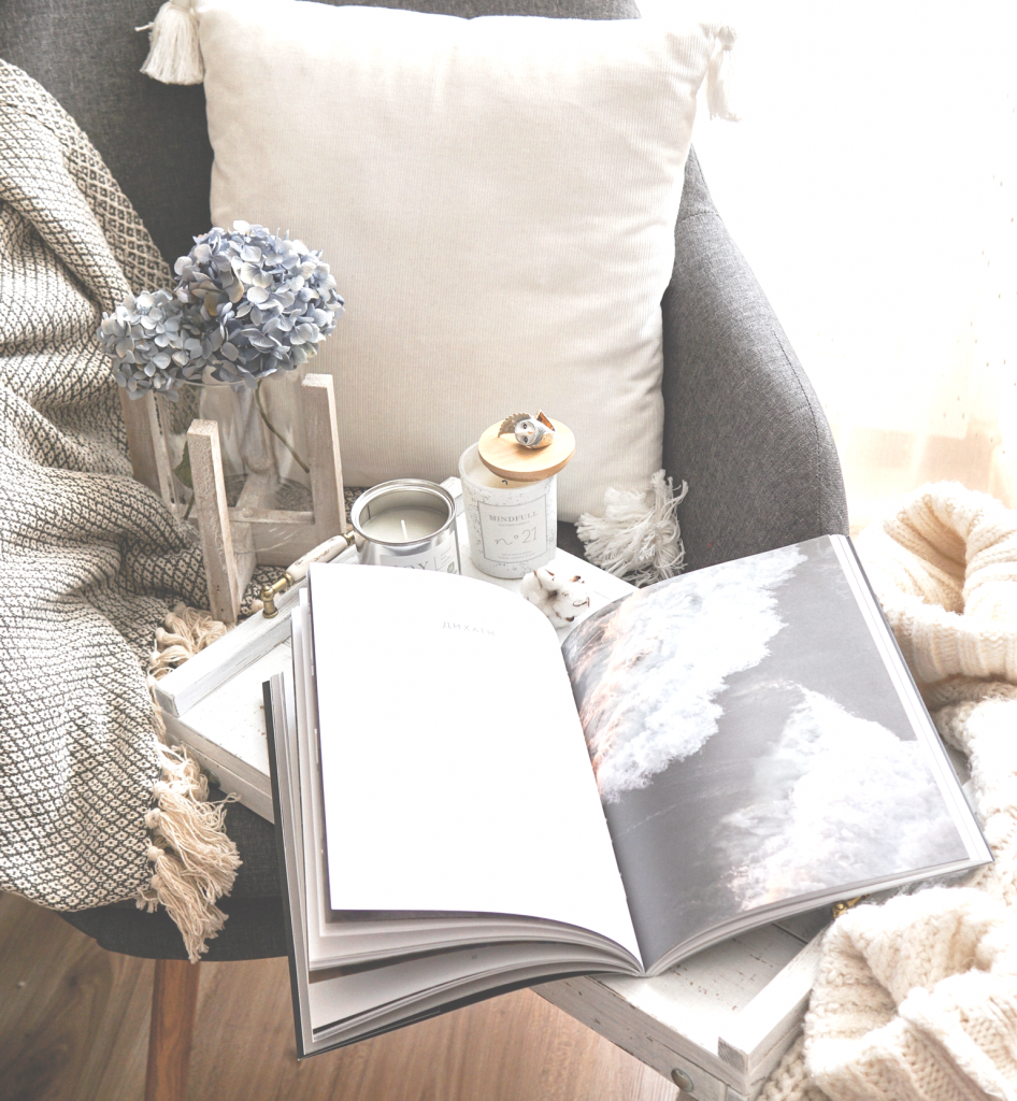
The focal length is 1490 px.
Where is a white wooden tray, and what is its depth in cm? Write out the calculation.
Location: (265, 651)
Opposite edges: (169, 733), (564, 552)
Size in the image = √((564 − 169)² + (733 − 552)²) = 434 px
Physical size ≈ 31.9 cm
Distance = focal length × physical size ÷ size in the image = 1490 × 31.9 ÷ 434 = 109.5 cm
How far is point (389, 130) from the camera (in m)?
1.24
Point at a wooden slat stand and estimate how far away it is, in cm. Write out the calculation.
Location: (251, 515)
Opposite edges: (210, 603), (330, 376)
Size in the image = √((330 − 210)² + (603 − 376)²) = 257 px
Physical size ≈ 20.7 cm
Distance = focal length × physical size ÷ size in the image = 1490 × 20.7 ÷ 257 = 120.0 cm
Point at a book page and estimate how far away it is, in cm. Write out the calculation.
Location: (757, 747)
Opposite edges: (642, 589), (863, 889)
Size in the image = √((863 − 642)² + (889 − 589)²) = 373 px
Physical size ≈ 23.0 cm
Distance = focal length × physical size ÷ size in the image = 1490 × 23.0 ÷ 373 = 91.9 cm
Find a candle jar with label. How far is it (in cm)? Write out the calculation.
Location: (512, 503)
Opposite edges: (507, 577), (514, 443)
Size in the image = √((514 − 507)² + (577 − 443)²) = 134 px
Physical size ≈ 10.4 cm
Distance = focal length × physical size ÷ size in the image = 1490 × 10.4 ÷ 134 = 115.6 cm
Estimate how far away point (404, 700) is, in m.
0.93
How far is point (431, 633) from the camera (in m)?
0.99
